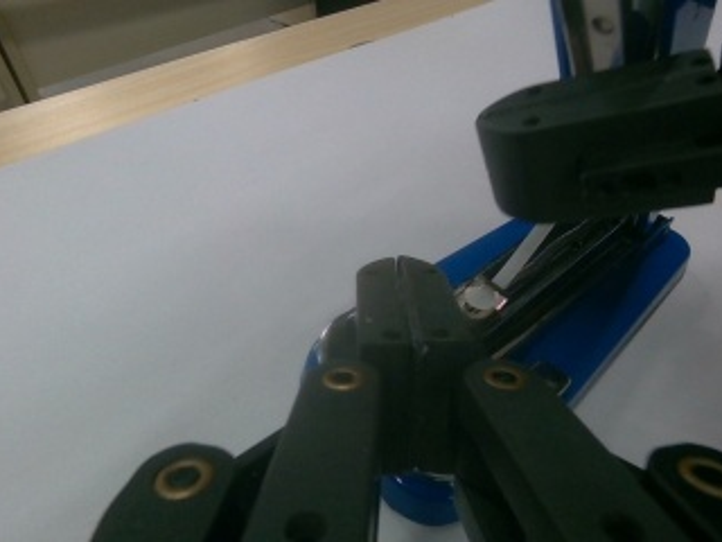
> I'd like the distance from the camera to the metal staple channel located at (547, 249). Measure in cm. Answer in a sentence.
The estimated depth of the metal staple channel located at (547, 249) from the camera is 13.5 centimeters.
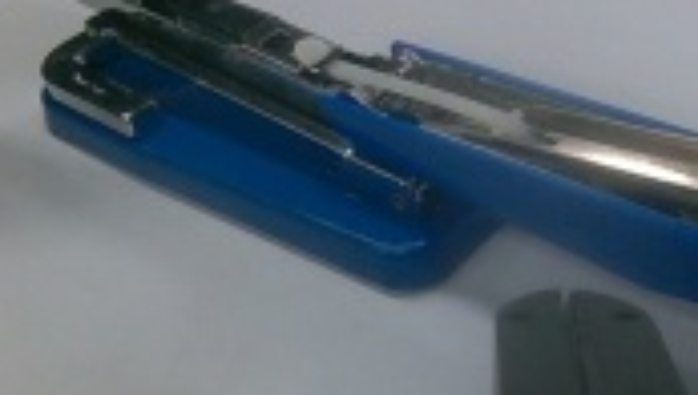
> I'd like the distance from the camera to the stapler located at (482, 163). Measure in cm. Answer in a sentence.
The estimated depth of the stapler located at (482, 163) from the camera is 15.8 centimeters.
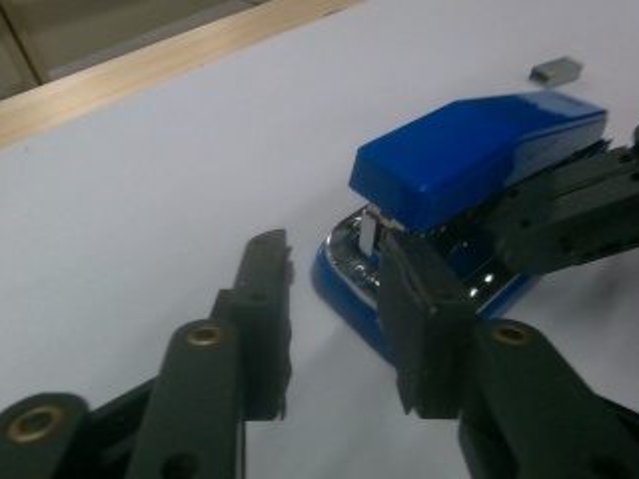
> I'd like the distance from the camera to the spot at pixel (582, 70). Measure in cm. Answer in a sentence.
The estimated depth of the spot at pixel (582, 70) from the camera is 25.3 centimeters.
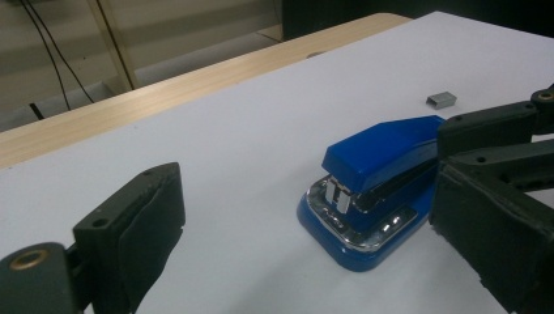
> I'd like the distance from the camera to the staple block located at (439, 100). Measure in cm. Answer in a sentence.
The estimated depth of the staple block located at (439, 100) from the camera is 26.1 centimeters.
